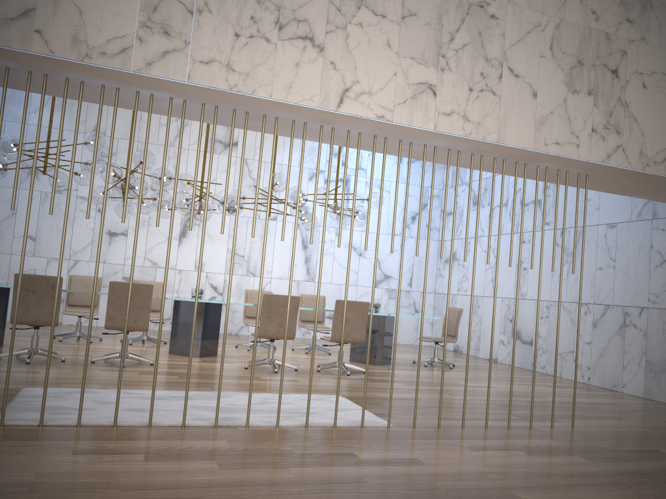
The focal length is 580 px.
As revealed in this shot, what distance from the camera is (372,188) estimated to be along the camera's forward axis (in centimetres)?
1330

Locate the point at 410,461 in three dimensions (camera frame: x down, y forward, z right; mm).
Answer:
(1441, 3914, 523)

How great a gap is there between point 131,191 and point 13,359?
8.03 feet

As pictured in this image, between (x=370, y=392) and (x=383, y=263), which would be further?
(x=383, y=263)

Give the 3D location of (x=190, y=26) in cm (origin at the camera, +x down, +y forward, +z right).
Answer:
(-160, 414, -103)

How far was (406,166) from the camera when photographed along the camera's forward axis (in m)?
13.6

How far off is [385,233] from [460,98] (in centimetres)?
855

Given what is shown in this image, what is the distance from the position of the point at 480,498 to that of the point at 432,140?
2977 mm

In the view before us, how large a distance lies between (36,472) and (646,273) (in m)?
7.92

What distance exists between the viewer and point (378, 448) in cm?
417

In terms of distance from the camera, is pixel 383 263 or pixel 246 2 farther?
pixel 383 263

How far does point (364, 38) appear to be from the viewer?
4594 millimetres

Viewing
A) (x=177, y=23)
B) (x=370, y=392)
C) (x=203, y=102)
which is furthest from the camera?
(x=370, y=392)

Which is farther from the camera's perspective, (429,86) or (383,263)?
(383,263)

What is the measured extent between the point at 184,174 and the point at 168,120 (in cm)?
478

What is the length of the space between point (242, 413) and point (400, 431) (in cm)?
132

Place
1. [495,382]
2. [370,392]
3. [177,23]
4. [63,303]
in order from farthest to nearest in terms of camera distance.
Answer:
[63,303] > [495,382] > [370,392] > [177,23]

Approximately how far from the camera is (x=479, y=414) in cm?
580

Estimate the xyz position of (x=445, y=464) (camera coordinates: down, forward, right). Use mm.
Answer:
(1461, 3909, 760)

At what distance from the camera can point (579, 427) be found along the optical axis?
5.58 m

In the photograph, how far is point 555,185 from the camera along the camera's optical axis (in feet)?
33.2

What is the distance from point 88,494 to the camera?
285 cm

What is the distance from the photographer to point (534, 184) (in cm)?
1067
